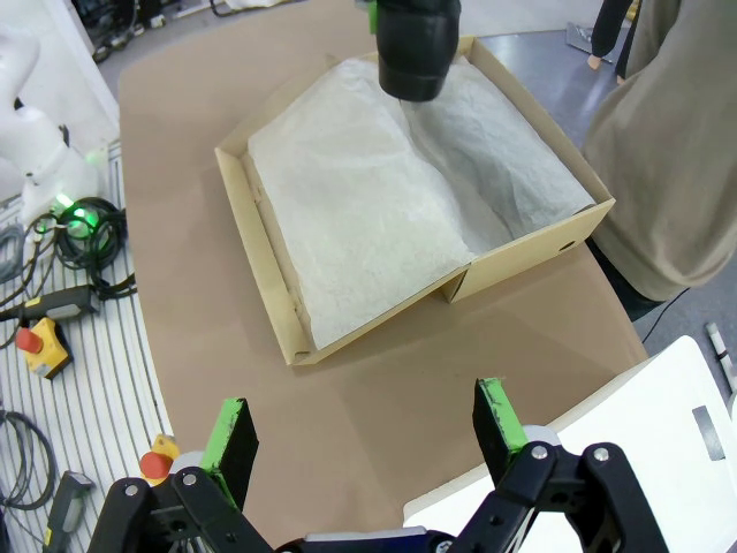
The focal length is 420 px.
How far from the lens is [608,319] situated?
0.489 meters

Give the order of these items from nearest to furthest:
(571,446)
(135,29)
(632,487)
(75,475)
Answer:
1. (632,487)
2. (571,446)
3. (75,475)
4. (135,29)

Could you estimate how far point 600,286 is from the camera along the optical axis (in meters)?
0.508

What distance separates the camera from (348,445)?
1.434 feet

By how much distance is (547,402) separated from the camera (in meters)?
0.451

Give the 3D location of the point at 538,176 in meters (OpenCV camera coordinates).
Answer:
(0.205, -0.131, 0.464)

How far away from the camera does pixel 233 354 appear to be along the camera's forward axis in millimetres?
476

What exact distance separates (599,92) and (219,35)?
2.158 meters

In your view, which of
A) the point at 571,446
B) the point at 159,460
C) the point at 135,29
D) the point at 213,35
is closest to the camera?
the point at 571,446

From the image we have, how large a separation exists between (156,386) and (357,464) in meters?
0.368

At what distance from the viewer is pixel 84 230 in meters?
0.667

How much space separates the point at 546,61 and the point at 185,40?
213.0 centimetres

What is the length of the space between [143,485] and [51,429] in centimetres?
72.4

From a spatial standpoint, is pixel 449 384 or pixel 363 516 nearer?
pixel 363 516

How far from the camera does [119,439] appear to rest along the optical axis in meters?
0.557

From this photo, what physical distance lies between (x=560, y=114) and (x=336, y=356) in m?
1.981

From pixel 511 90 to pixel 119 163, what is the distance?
77.7cm

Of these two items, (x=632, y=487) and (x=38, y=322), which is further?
(x=38, y=322)

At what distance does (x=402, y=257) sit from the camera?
1.384 ft

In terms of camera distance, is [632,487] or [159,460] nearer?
[632,487]

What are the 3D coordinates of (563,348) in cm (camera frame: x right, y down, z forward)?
(24.2, 7.8, 47.6)

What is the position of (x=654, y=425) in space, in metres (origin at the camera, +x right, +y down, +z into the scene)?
(0.300, 0.147, 0.347)

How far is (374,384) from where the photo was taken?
463mm
